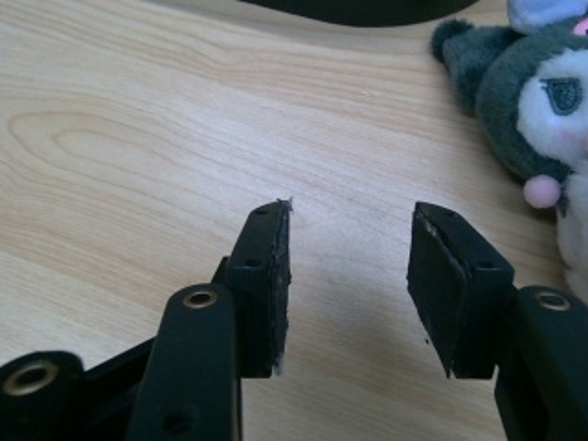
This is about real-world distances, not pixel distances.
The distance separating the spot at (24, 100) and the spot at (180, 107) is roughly 6.5 centimeters.
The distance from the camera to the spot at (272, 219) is 9.2 centimeters.
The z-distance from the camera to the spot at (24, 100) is 16.8 centimeters.
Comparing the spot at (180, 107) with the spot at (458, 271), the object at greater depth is the spot at (180, 107).
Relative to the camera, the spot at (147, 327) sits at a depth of 12.7 centimeters.
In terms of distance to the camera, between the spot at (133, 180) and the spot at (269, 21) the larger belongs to the spot at (269, 21).
